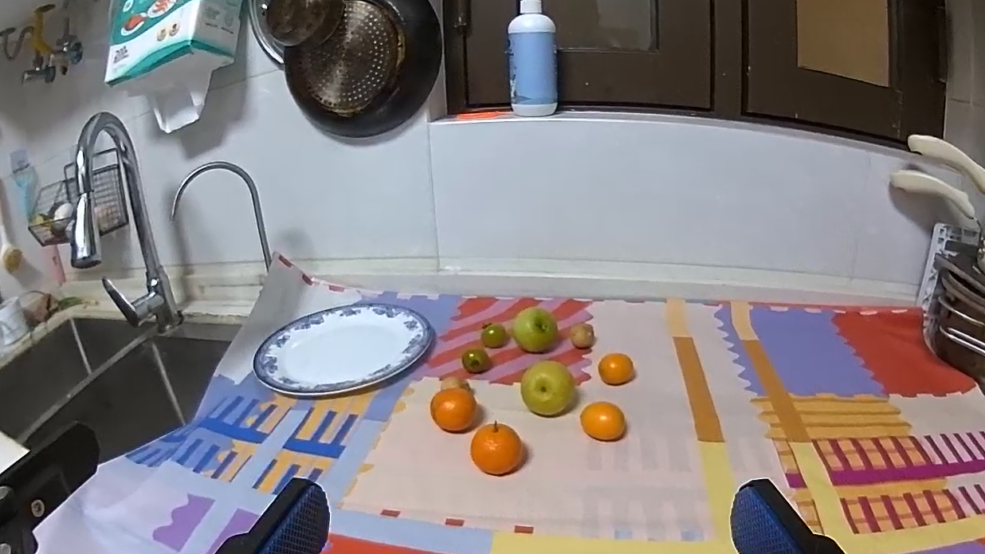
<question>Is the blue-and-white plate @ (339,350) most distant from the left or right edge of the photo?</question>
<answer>right</answer>
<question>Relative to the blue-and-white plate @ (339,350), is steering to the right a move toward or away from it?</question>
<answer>away from</answer>
